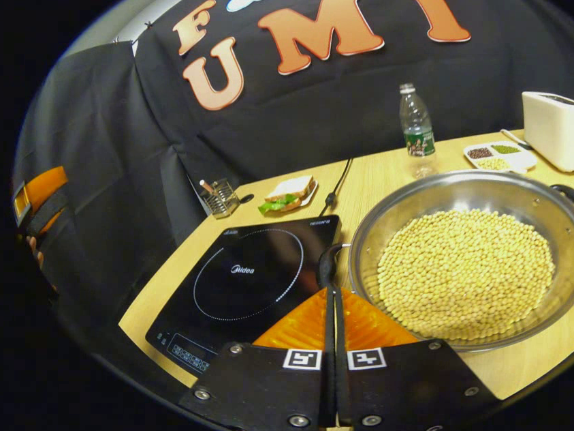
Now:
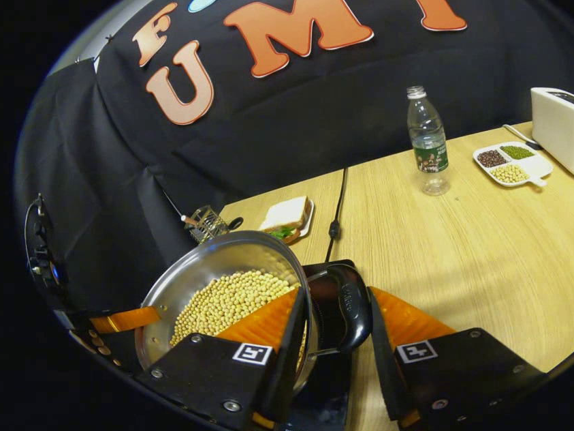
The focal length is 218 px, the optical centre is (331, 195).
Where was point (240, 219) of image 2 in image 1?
[251, 195]
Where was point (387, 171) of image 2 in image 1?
[386, 162]
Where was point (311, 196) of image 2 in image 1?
[316, 177]
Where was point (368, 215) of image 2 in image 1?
[361, 192]
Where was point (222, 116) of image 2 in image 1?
[247, 105]
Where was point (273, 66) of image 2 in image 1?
[296, 65]
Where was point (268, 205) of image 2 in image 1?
[278, 182]
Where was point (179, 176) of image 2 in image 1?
[200, 156]
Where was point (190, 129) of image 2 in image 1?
[218, 114]
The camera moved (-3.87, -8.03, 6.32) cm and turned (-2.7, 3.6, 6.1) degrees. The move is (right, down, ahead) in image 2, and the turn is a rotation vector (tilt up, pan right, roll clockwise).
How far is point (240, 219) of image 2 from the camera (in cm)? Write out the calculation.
Same point in image 1: (251, 195)
Lens distortion: too large to triangulate
Depth: about 58.7 cm
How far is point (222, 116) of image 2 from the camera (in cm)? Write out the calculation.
Same point in image 1: (247, 105)
Lens distortion: too large to triangulate
Depth: about 59.4 cm
